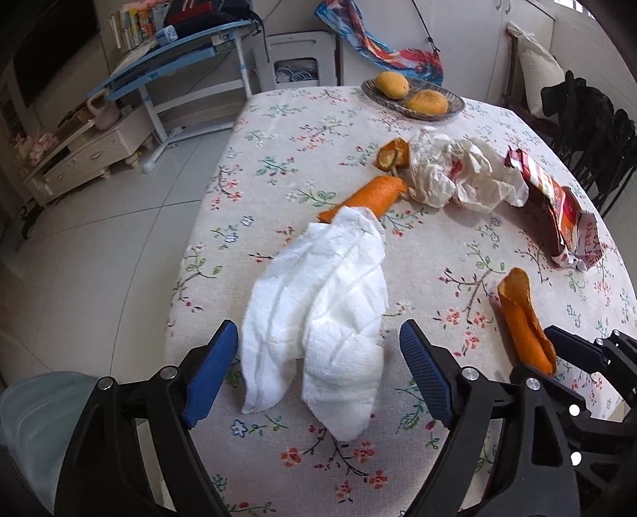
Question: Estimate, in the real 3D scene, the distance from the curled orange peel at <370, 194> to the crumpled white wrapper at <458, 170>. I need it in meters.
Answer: 0.080 m

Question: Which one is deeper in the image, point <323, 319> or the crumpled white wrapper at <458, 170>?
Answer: The crumpled white wrapper at <458, 170>

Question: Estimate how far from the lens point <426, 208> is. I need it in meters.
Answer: 0.171 m

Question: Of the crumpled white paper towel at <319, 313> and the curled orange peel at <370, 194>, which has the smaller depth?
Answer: The crumpled white paper towel

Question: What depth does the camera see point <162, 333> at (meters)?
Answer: 0.563 m

